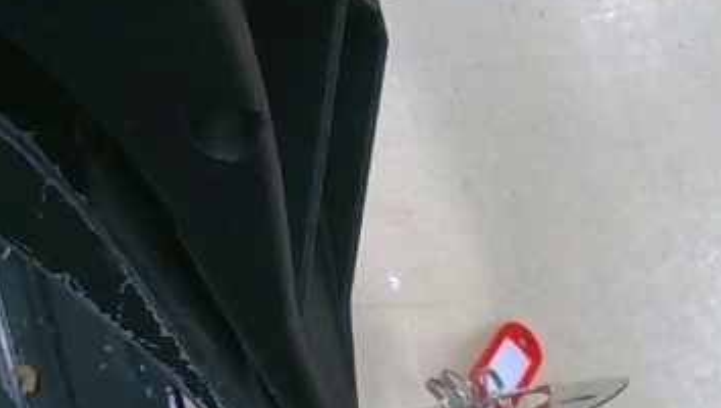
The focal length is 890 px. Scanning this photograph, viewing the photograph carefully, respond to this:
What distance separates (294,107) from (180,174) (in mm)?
36

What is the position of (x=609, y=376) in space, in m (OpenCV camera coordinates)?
(0.100, 0.070, 0.357)

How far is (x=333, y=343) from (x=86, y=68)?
0.236ft

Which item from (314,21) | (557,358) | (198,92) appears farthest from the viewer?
(557,358)

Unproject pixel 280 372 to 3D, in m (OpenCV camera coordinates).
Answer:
(-0.012, 0.025, 0.130)

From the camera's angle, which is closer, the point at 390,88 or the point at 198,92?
the point at 198,92

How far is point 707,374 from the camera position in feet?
1.173

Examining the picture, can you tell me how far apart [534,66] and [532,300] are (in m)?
0.097

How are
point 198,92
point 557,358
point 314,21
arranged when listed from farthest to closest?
point 557,358 > point 314,21 > point 198,92

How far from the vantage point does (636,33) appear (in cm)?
37.7

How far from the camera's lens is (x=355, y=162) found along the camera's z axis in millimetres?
156

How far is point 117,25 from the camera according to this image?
0.078m

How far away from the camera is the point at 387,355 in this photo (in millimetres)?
357

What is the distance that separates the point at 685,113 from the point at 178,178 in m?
0.314

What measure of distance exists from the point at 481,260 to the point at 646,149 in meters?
0.081

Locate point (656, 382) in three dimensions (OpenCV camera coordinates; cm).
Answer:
(11.9, 7.2, 35.7)

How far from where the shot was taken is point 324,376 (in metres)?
0.136

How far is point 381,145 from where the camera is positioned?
1.216 feet

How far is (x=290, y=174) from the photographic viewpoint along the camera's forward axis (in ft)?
0.438

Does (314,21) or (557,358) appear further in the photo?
(557,358)

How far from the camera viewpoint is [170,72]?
86 millimetres

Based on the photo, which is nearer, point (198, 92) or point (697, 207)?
point (198, 92)

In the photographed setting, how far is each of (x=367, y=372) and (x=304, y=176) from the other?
0.770ft
